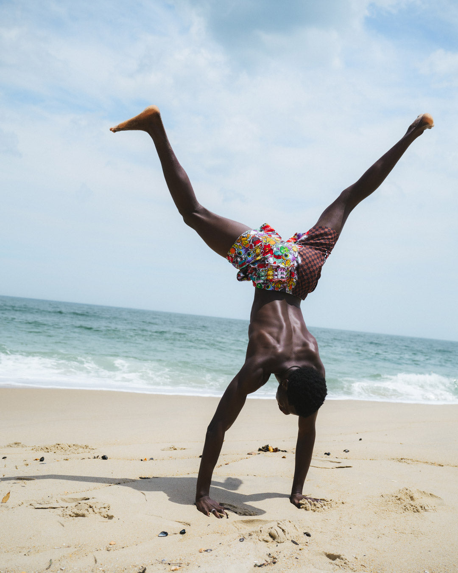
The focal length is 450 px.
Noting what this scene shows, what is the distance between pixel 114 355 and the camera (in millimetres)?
14508

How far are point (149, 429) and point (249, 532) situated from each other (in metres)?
3.49

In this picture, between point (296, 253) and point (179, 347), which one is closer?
point (296, 253)

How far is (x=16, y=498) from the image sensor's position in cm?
313

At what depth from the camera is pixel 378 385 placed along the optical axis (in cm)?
1294

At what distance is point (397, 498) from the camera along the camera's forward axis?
3.48 m

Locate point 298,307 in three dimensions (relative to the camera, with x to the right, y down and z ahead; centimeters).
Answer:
(58, 18, 373)

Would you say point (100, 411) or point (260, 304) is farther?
point (100, 411)

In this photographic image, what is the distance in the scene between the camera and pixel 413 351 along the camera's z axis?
3628 centimetres

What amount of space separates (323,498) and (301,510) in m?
0.35

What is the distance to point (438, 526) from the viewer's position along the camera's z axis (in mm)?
3047

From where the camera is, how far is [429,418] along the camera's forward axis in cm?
757

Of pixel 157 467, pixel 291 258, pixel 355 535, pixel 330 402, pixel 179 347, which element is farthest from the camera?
pixel 179 347

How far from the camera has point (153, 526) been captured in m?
2.86

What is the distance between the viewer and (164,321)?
45.5 m

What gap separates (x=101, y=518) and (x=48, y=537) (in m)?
0.37

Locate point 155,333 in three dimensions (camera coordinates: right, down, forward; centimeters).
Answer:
(-424, 273, 2595)

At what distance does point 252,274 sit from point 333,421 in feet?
14.6

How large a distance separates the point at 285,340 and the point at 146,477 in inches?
69.4

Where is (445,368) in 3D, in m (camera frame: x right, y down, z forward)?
(10.76, 4.09, 22.42)

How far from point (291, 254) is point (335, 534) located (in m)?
2.00

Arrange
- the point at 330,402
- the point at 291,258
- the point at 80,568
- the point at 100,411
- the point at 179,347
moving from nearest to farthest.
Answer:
the point at 80,568, the point at 291,258, the point at 100,411, the point at 330,402, the point at 179,347
